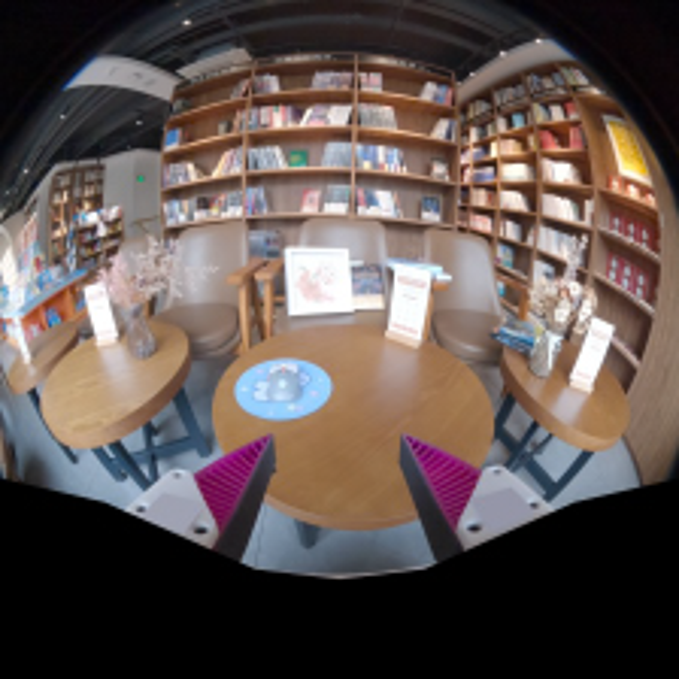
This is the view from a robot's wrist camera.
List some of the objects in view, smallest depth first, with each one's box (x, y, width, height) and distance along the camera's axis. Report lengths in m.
gray computer mouse: [267, 367, 33, 36]; 0.492 m
blue round mat: [233, 358, 100, 63]; 0.533 m
glass vase: [124, 303, 34, 58]; 0.551 m
glass vase: [527, 330, 37, 49]; 0.565 m
white sign stand: [385, 264, 45, 85]; 0.691 m
gray leather chair: [155, 221, 109, 140]; 1.111 m
white framed picture: [285, 249, 70, 66]; 1.121 m
gray leather chair: [424, 227, 97, 137]; 1.202 m
book: [352, 264, 33, 45]; 1.208 m
gray leather chair: [255, 215, 136, 121]; 1.244 m
book: [288, 149, 21, 18]; 1.839 m
book: [421, 197, 22, 24]; 1.995 m
book: [300, 188, 21, 24]; 2.066 m

